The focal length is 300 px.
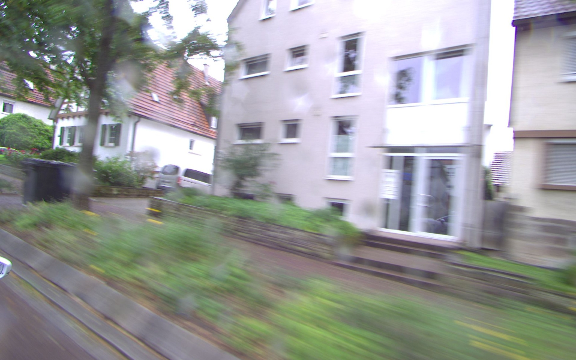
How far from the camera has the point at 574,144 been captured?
7.18m

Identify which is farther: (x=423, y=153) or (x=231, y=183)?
(x=231, y=183)

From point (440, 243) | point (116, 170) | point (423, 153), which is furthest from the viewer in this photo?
point (116, 170)

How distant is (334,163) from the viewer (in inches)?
398

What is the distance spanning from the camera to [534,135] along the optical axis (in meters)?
7.41

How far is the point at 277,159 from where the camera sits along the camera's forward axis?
1119 centimetres

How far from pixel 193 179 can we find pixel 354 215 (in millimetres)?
10474

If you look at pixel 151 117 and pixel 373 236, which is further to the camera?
pixel 151 117

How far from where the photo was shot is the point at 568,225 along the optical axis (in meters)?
7.00

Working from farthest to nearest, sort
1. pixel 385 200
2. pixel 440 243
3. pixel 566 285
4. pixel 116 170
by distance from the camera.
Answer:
pixel 116 170, pixel 385 200, pixel 440 243, pixel 566 285

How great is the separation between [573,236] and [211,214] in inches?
351

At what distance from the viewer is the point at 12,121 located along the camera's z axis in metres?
22.9

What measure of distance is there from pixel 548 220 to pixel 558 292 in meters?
3.57

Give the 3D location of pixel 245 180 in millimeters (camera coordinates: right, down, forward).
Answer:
(-1473, -232, 9880)

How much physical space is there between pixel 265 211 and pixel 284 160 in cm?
390

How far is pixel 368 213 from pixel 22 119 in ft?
92.5

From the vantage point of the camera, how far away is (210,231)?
26.7 feet

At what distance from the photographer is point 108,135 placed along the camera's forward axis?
728 inches

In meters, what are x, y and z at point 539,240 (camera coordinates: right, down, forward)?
(6.12, 1.23, 7.24)

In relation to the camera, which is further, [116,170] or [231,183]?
[116,170]

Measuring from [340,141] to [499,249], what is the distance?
537 cm

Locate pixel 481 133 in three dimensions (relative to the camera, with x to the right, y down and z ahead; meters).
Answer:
(5.05, -1.37, 7.77)

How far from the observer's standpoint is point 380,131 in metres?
9.19
